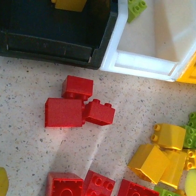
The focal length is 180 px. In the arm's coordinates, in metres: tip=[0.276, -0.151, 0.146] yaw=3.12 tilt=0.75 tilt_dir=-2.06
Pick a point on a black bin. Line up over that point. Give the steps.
Black bin: at (38, 41)
Spot straight below the gripper: (52, 158)
Offset right in the picture ≈ -0.028 m
Offset up in the picture ≈ 0.121 m
Picture right, in the arm's axes = (cos(yaw), sin(yaw)) = (cos(3.12), sin(3.12)) = (-1.000, 0.022)
Picture up, in the arm's axes = (-sin(yaw), cos(yaw)) = (-0.022, -1.000)
Move = offset right × picture right + offset up × picture up = -0.028 × (-1.000, 0.022) + 0.121 × (-0.022, -1.000) = (0.025, -0.122) m
New position = tip + move = (0.276, -0.151) + (0.025, -0.122) = (0.301, -0.273) m
Length of the move = √(0.025² + (-0.122)²) = 0.125 m
Lined up before the move (within 0.02 m)? 0.125 ≥ 0.02, so no
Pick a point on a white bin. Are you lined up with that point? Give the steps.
White bin: at (144, 65)
Spot straight below the gripper: (52, 158)
Offset right in the picture ≈ 0.106 m
Offset up in the picture ≈ 0.119 m
Picture right, in the arm's axes = (cos(yaw), sin(yaw)) = (cos(3.12), sin(3.12)) = (-1.000, 0.022)
Picture up, in the arm's axes = (-sin(yaw), cos(yaw)) = (-0.022, -1.000)
Move = offset right × picture right + offset up × picture up = 0.106 × (-1.000, 0.022) + 0.119 × (-0.022, -1.000) = (-0.109, -0.117) m
New position = tip + move = (0.276, -0.151) + (-0.109, -0.117) = (0.167, -0.268) m
Length of the move = √((-0.109)² + (-0.117)²) = 0.160 m
Lined up (within 0.02 m)? 0.160 ≥ 0.02, so no
